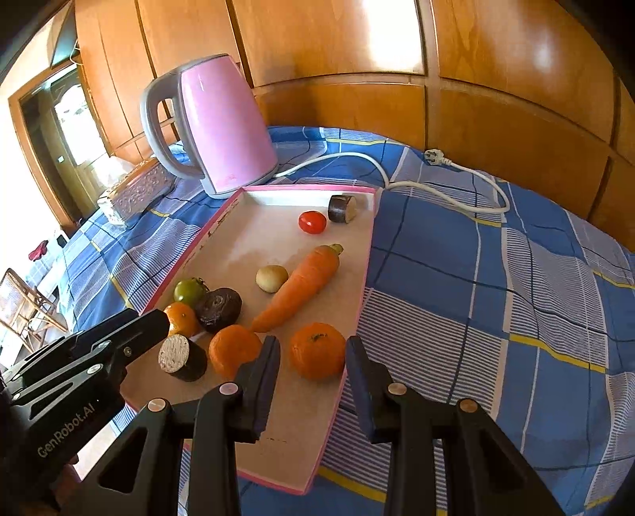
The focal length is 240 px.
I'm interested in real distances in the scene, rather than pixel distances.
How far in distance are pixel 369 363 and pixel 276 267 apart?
0.143m

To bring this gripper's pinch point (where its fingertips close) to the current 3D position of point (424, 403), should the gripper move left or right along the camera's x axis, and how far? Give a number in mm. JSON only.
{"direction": "right", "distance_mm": 36}

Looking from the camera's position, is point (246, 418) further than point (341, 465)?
No

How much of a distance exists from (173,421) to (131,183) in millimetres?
543

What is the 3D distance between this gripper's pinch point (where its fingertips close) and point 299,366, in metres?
0.033

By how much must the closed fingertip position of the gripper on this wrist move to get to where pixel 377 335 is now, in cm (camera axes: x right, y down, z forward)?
(5.1, 1.0, 5.7)

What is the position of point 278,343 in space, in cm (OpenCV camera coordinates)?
(-1.6, 3.2, 11.5)

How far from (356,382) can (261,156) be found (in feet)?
1.213

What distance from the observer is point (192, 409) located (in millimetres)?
68

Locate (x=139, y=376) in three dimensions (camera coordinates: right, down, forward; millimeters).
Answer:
(-165, 95, 177)

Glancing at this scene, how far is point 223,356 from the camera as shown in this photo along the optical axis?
153 mm

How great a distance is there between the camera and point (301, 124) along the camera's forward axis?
45.1cm

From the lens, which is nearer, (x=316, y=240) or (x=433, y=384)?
(x=433, y=384)

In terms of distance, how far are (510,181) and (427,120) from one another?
0.192 meters

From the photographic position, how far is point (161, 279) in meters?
0.273

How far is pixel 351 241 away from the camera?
255mm

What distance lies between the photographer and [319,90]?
376mm

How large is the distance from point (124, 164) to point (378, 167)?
1.777 ft

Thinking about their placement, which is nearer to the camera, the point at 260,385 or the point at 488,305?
the point at 260,385

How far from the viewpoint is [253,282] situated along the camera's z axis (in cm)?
23.7

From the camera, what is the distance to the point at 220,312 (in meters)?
0.190

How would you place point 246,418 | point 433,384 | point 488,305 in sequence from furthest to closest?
point 488,305
point 433,384
point 246,418

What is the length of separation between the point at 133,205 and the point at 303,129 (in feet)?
1.317

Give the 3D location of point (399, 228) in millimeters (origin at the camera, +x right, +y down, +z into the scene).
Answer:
(100, -55, 262)

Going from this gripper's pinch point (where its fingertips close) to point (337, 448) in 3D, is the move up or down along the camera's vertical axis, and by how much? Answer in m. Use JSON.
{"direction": "down", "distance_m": 0.076}

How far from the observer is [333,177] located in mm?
344

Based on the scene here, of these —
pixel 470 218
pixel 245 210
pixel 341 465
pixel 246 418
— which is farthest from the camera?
pixel 245 210
